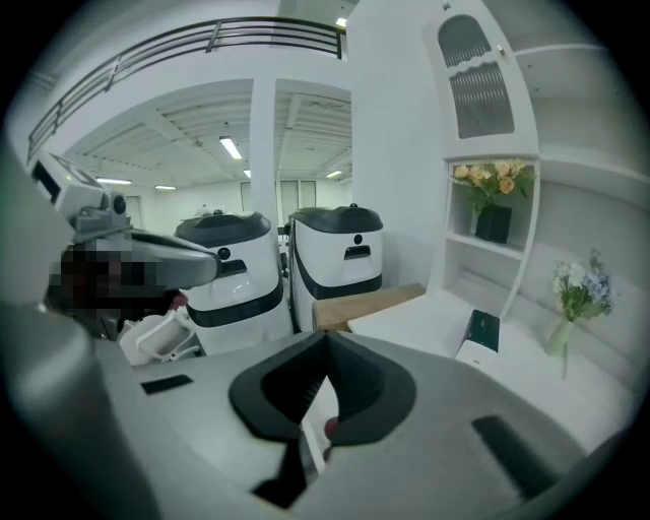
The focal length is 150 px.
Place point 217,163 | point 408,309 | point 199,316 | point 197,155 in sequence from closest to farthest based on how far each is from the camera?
point 408,309 → point 199,316 → point 197,155 → point 217,163

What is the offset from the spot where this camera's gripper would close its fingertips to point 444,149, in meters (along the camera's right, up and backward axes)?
(0.404, 0.406, -0.270)

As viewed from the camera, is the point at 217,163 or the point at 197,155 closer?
the point at 197,155

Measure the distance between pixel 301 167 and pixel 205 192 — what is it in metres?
3.786

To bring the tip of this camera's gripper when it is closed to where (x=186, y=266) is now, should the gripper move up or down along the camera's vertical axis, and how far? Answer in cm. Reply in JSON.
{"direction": "up", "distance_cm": 4.4}

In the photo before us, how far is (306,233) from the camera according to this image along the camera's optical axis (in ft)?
2.692

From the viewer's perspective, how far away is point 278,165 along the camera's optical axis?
4.549 metres

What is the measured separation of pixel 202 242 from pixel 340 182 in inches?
219.70

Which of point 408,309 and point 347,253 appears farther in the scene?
point 347,253

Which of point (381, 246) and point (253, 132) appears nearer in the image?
point (381, 246)

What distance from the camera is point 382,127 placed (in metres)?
0.938

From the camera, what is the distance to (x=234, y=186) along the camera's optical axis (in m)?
5.006

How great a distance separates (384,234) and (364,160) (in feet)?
2.340

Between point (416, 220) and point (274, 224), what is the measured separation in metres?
1.161

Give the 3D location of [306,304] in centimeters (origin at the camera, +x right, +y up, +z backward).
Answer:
(-12.3, -30.7, -91.6)

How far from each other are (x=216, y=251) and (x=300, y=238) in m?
0.447

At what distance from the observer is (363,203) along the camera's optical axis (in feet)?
4.532

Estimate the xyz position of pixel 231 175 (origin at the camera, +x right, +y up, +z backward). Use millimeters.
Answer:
(-3474, 2910, -4698)

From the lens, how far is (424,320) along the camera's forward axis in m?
0.424

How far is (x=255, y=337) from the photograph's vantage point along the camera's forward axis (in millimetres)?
745

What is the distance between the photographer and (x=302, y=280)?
35.60 inches

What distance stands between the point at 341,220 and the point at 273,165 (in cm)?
96.6

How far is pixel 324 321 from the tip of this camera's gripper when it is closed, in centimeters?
49.7

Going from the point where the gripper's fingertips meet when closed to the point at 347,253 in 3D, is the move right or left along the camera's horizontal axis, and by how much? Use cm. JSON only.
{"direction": "right", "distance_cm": 12.2}

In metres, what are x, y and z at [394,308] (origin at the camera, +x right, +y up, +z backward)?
(0.241, -0.189, -0.497)

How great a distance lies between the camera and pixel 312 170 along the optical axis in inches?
195.62

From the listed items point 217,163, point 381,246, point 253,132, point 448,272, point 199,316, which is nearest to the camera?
point 448,272
